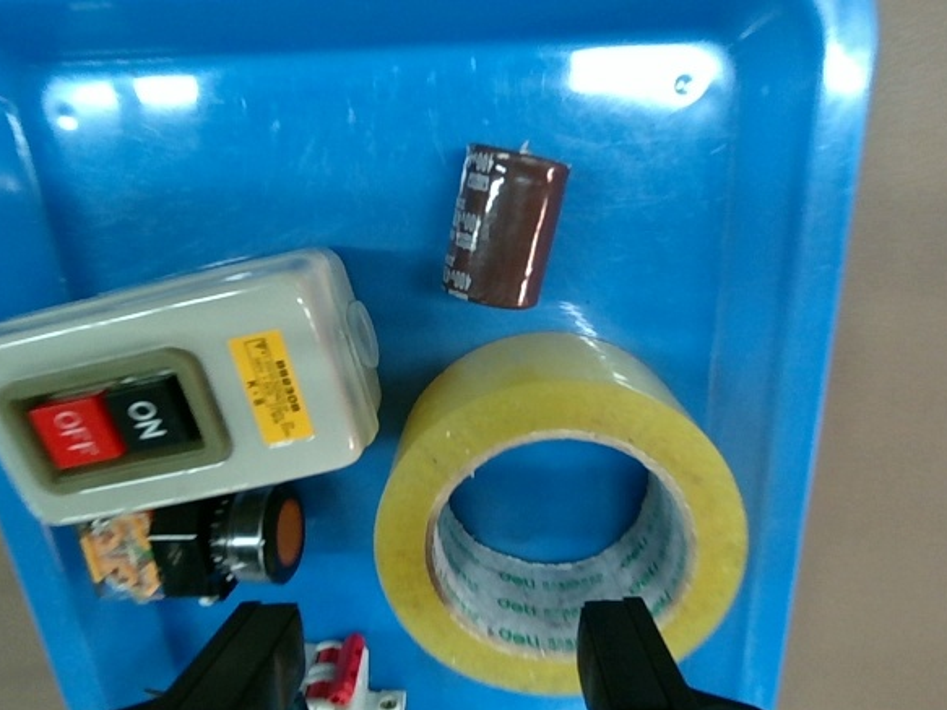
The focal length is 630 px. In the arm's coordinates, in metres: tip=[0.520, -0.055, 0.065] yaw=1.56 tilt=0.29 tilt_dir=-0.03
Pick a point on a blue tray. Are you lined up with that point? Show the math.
Blue tray: pixel (145, 138)
Spot straight below the gripper: (447, 559)
Gap right in the image ≈ -0.086 m
Gap up in the image ≈ 0.123 m
Image right, in the arm's axes = (cos(yaw), sin(yaw)) = (cos(1.56), sin(1.56)) = (0.011, 1.000)
Image up, in the arm's axes = (-sin(yaw), cos(yaw)) = (-1.000, 0.011)
Move = gap right × image right + gap up × image up = -0.086 × (0.011, 1.000) + 0.123 × (-1.000, 0.011) = (-0.124, -0.085) m
Goal = tip + move = (0.520, -0.055) + (-0.124, -0.085) = (0.396, -0.140) m
Distance to move = √((-0.124)² + (-0.085)²) = 0.150 m
Lined up (within 0.02 m)? 0.150 ≥ 0.02, so no
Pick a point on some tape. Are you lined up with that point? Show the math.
Tape: pixel (492, 613)
Spot straight below the gripper: (447, 559)
Gap right in the image ≈ 0.014 m
Gap up in the image ≈ -0.025 m
Image right, in the arm's axes = (cos(yaw), sin(yaw)) = (cos(1.56), sin(1.56)) = (0.011, 1.000)
Image up, in the arm's axes = (-sin(yaw), cos(yaw)) = (-1.000, 0.011)
Move = gap right × image right + gap up × image up = 0.014 × (0.011, 1.000) + (-0.025) × (-1.000, 0.011) = (0.025, 0.014) m
Goal = tip + move = (0.520, -0.055) + (0.025, 0.014) = (0.545, -0.041) m
Distance to move = √(0.025² + 0.014²) = 0.029 m
Lined up (within 0.02 m)? 0.029 ≥ 0.02, so no
